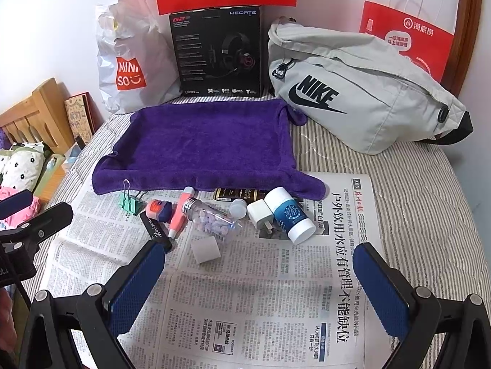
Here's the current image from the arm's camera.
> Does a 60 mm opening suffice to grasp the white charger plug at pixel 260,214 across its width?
yes
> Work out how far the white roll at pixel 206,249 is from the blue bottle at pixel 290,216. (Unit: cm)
11.2 cm
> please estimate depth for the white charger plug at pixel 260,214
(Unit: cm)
28.6 cm
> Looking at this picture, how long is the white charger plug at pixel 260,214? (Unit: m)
0.046 m
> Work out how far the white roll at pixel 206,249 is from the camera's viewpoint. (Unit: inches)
9.9 in
